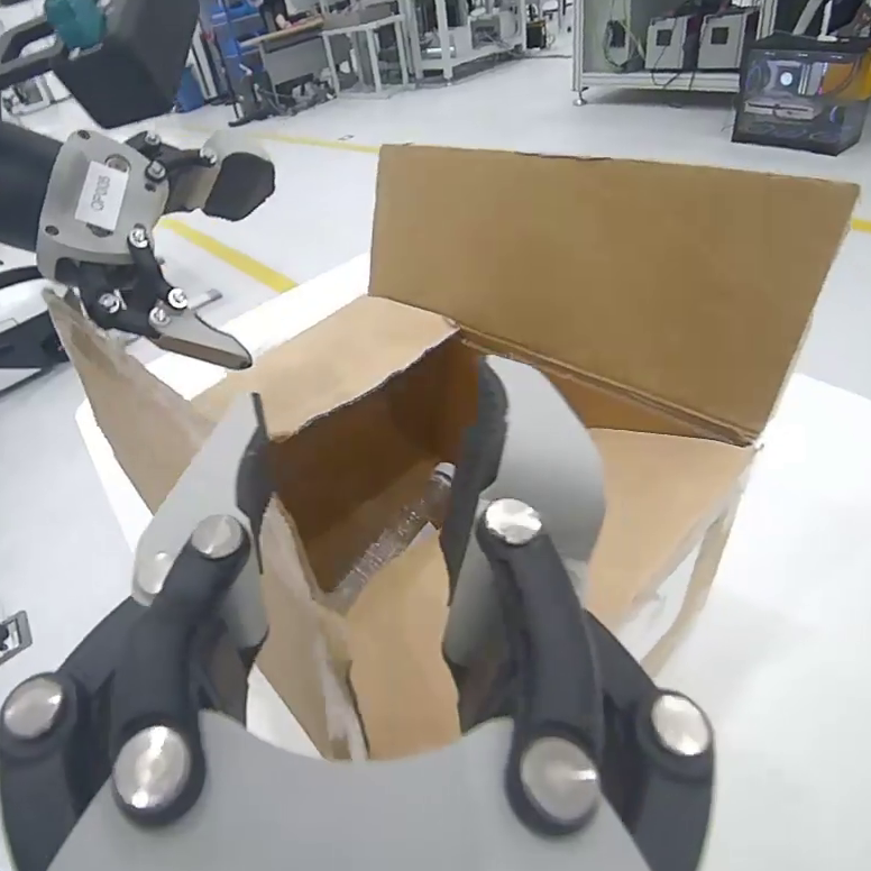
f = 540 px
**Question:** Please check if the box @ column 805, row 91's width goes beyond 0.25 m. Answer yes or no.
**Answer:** Yes.

